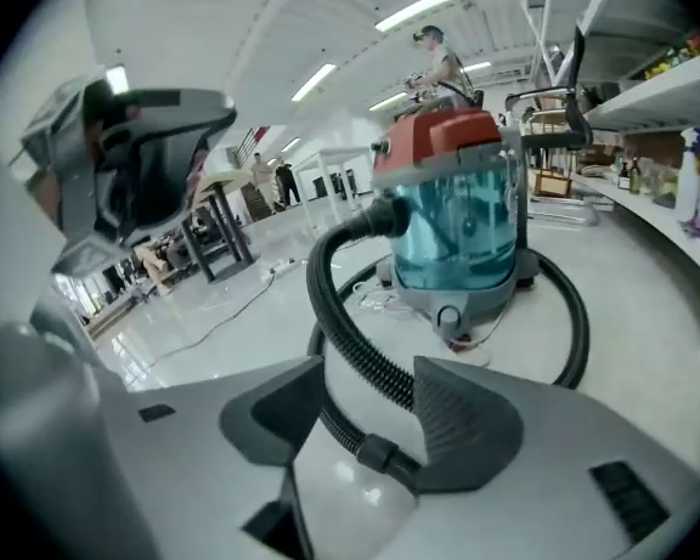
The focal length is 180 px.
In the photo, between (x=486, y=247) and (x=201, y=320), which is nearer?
(x=486, y=247)

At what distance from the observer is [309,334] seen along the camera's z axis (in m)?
0.52

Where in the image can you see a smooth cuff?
(376, 456)

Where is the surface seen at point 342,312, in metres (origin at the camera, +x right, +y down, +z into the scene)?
(-0.010, 0.043, 0.237)

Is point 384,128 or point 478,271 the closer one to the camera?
point 478,271

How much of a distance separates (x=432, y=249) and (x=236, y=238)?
1.64 metres

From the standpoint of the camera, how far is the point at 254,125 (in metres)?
3.77

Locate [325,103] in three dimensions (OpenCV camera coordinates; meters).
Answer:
(-0.805, -4.863, 3.832)

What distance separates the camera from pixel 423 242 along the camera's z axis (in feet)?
1.04

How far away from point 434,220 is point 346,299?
0.40m

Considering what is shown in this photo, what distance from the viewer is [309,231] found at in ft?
6.84

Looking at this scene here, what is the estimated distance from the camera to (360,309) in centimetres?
54.6

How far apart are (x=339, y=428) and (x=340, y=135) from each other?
6397 millimetres

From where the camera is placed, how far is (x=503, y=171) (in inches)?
8.23

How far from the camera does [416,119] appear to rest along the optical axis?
21.8cm

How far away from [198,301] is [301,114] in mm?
5730

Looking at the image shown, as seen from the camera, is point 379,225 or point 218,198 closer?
point 379,225

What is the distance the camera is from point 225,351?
556 millimetres
